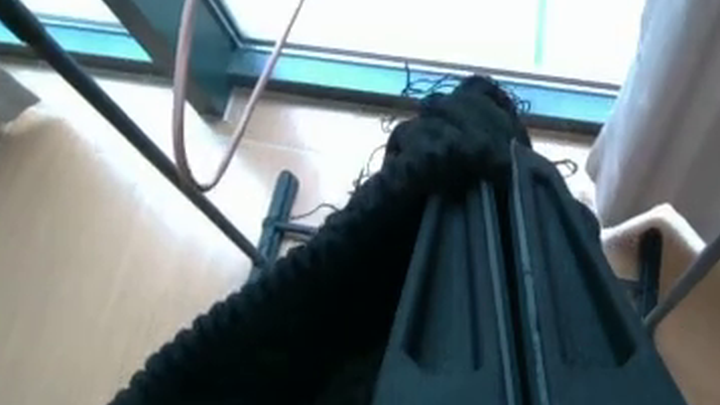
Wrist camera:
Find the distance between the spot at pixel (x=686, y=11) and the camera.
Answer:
638 millimeters
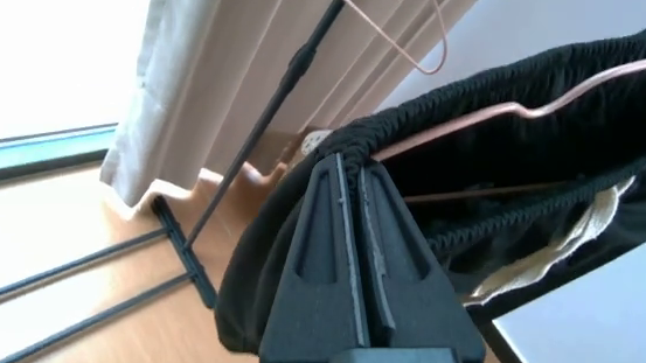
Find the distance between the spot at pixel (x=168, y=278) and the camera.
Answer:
1139 millimeters
